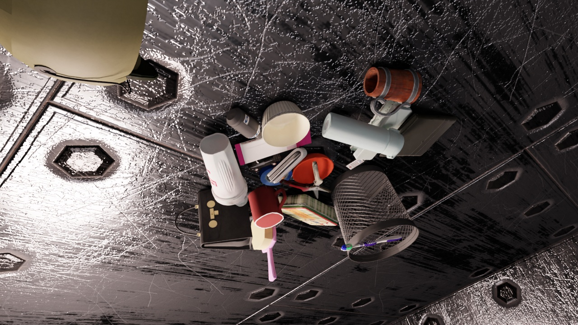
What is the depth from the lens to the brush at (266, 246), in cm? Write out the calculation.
Edge pixels: (269, 228), (269, 281)
True size across the line of sight ≈ 16.6 cm
Size in the image = 281 − 228 = 53 px
Focal length ≈ 410 px
Distance = focal length × true size / size in the image = 410 × 16.6 / 53 = 128.4 cm
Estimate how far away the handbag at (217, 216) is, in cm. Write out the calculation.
Edge pixels: (174, 221), (251, 221)
True size across the line of sight ≈ 21.2 cm
Size in the image = 251 − 174 = 77 px
Distance = focal length × true size / size in the image = 410 × 21.2 / 77 = 112.9 cm
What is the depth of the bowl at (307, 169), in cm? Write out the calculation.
Edge pixels: (293, 169), (333, 169)
True size across the line of sight ≈ 11.4 cm
Size in the image = 333 − 293 = 40 px
Distance = focal length × true size / size in the image = 410 × 11.4 / 40 = 116.8 cm
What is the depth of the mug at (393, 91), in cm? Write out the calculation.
Edge pixels: (363, 88), (421, 88)
True size across the line of sight ≈ 13.5 cm
Size in the image = 421 − 363 = 58 px
Distance = focal length × true size / size in the image = 410 × 13.5 / 58 = 95.4 cm
